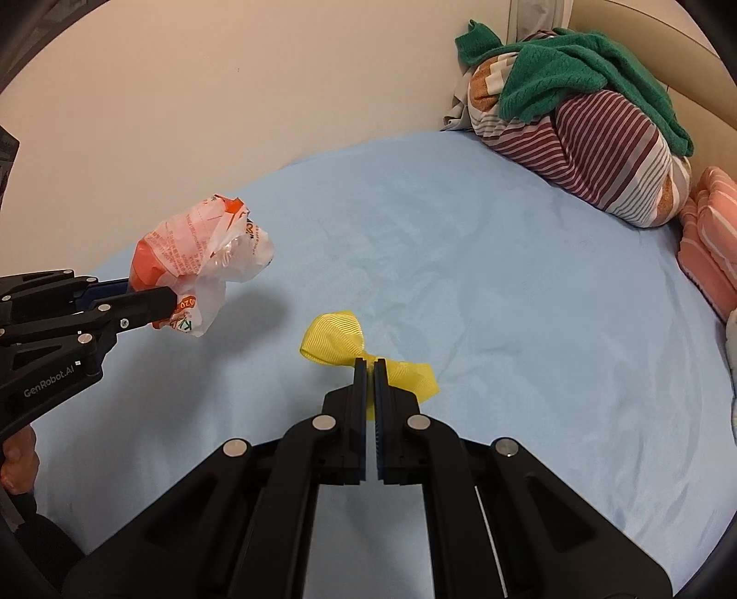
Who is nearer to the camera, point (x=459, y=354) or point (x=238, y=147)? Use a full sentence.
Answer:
When point (x=459, y=354) and point (x=238, y=147) are compared by distance to the camera, the closer is point (x=459, y=354).
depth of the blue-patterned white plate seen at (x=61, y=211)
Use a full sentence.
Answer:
This image doesn't seem to have a blue-patterned white plate in it.
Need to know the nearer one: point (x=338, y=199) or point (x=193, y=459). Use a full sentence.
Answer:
Between point (x=338, y=199) and point (x=193, y=459), the one more in the foreground is point (x=193, y=459).
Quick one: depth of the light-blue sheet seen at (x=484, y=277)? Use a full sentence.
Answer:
The light-blue sheet seen at (x=484, y=277) has a depth from the camera of 278 millimetres.
